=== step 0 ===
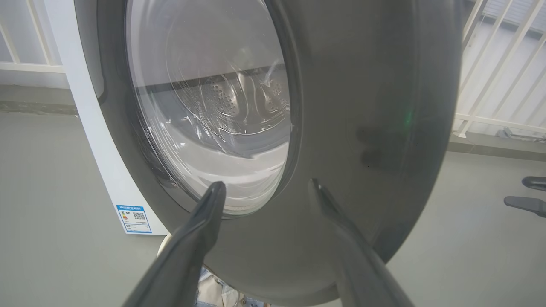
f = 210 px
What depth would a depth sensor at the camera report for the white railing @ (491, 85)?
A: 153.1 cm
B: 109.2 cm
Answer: B
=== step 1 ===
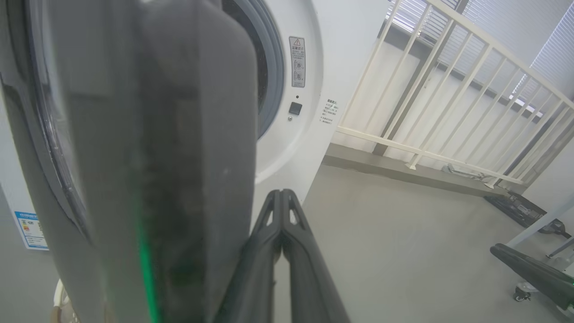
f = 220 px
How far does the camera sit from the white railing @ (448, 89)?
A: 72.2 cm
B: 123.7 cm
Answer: B
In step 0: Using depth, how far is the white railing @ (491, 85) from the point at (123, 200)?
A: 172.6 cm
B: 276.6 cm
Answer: A
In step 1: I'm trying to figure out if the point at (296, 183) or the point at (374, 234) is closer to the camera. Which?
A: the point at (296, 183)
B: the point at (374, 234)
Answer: A
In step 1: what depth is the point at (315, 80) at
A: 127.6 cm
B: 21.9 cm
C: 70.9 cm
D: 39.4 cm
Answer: D
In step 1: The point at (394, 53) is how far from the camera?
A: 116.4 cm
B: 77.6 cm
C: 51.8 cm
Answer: A
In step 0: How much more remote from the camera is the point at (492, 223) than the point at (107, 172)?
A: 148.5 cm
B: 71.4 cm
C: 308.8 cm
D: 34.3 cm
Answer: D
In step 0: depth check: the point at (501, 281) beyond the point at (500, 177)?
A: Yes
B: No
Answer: B
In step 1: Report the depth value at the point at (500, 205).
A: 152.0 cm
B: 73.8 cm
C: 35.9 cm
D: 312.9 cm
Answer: A
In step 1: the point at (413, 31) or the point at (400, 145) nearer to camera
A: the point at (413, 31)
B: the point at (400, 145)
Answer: A
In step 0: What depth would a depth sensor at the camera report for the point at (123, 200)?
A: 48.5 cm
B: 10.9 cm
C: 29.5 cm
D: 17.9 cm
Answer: A
